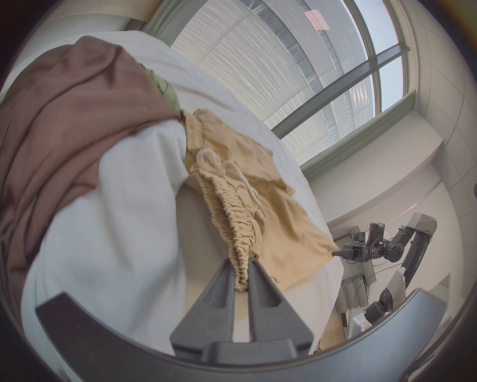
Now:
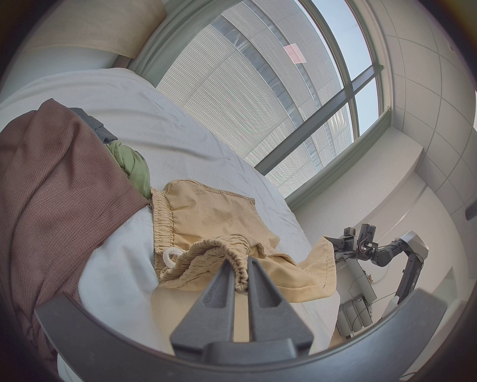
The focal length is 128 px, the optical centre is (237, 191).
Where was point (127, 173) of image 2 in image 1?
[161, 91]
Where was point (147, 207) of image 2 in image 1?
[179, 122]
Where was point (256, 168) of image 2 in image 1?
[272, 130]
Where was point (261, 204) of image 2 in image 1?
[278, 160]
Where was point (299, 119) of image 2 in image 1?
[319, 88]
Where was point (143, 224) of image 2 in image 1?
[176, 128]
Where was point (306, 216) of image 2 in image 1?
[318, 188]
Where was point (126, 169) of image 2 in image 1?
[160, 88]
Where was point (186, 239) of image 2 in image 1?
[215, 147]
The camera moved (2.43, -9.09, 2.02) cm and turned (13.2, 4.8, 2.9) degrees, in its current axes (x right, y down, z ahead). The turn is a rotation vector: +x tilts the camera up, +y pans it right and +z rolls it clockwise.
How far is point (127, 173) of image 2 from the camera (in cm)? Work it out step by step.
In image 1: (161, 91)
Lens distortion: too large to triangulate
Depth by eye ≈ 16.2 cm
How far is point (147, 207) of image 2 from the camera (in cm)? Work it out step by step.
In image 1: (179, 122)
Lens distortion: too large to triangulate
Depth by eye ≈ 17.1 cm
